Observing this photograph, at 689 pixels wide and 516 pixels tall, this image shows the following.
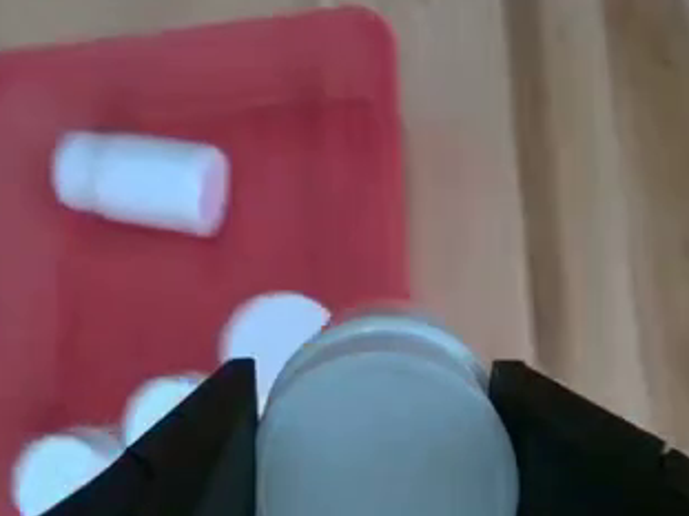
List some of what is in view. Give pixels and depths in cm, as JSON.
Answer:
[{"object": "sixth bottle", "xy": [384, 461], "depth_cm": 9.2}]

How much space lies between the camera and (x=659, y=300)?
0.31 m

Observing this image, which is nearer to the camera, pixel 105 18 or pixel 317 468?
pixel 317 468

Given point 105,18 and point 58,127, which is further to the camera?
point 105,18

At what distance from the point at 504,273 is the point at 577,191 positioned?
49mm

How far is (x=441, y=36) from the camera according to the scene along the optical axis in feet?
1.14

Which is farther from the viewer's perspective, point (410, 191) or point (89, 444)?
point (410, 191)

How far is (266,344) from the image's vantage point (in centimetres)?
26.0

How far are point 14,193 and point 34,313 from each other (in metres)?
0.06

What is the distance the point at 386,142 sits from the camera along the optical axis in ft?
1.12

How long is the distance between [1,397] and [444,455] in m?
0.29

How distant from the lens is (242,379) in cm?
9.7

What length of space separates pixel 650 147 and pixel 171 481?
30.6cm

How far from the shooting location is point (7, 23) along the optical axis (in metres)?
0.38

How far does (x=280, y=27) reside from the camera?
314 mm

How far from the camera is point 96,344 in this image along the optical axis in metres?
0.34

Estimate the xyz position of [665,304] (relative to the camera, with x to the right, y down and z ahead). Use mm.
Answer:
(137, 20, 311)

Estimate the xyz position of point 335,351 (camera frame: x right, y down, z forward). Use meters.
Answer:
(-0.001, 0.012, 0.095)
